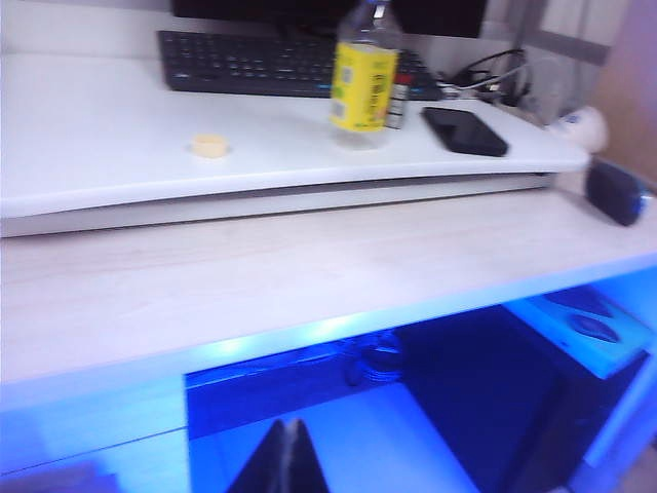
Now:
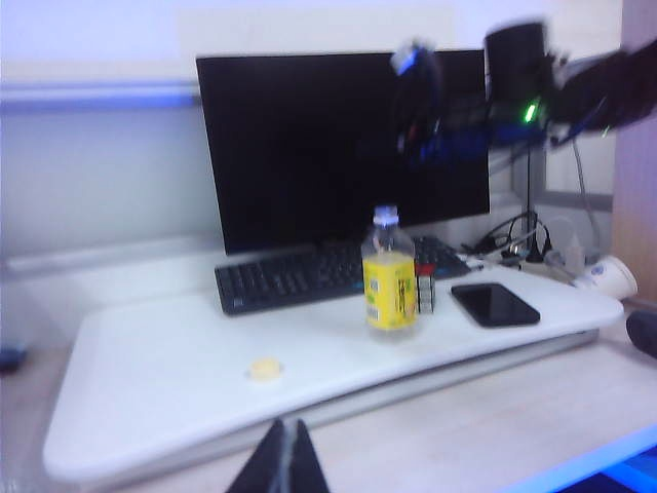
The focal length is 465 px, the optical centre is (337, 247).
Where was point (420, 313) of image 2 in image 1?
[387, 126]
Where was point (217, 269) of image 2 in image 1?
[160, 31]
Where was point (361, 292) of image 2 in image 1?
[326, 94]
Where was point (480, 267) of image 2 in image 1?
[455, 95]
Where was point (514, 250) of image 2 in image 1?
[490, 88]
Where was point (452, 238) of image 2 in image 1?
[430, 63]
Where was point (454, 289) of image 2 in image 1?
[426, 109]
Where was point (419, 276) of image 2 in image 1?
[395, 83]
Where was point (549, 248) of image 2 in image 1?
[527, 92]
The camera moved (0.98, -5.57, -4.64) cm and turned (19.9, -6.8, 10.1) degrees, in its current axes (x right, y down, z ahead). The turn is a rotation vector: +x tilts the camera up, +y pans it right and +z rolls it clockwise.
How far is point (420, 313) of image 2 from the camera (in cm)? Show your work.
Match in image 1: (387, 126)
Lens distortion: small
Corrected for the turn = (387, 126) rotated by (-19.9, 6.8, -10.1) degrees = (434, 277)
Disparity in y = 277 - 313 = -36 px
Pixels from centre = 277 - 247 = 30 px
Depth = (focal length · move down - pixels from centre · move ahead) / disparity = (465 · (-5.57) - 30 · (-4.64)) / (-36) = (-2590.05 - (-139.2)) / (-36) = -2450.85 / (-36) = 68.1 cm
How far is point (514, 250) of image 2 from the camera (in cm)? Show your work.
Match in image 1: (490, 88)
Lens distortion: small
Corrected for the turn = (490, 88) rotated by (-19.9, 6.8, -10.1) degrees = (526, 223)
Disparity in y = 223 - 250 = -27 px
Pixels from centre = 223 - 247 = -24 px
Depth = (focal length · move down - pixels from centre · move ahead) / disparity = (465 · (-5.57) - (-24) · (-4.64)) / (-27) = (-2590.05 - 111.36) / (-27) = -2701.41 / (-27) = 100.1 cm
